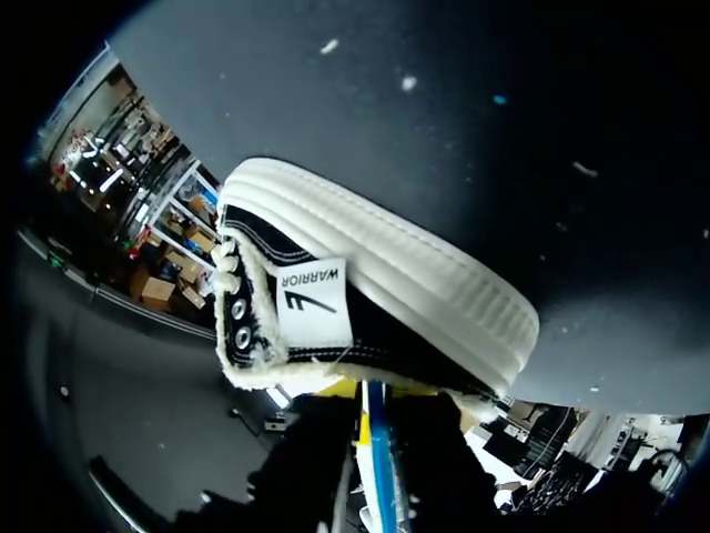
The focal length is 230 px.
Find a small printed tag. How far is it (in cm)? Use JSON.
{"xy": [312, 305], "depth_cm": 9.2}
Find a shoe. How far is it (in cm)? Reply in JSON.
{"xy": [433, 321], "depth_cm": 8.0}
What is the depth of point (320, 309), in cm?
9.1
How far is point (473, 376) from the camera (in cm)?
7.6
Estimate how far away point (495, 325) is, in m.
0.08
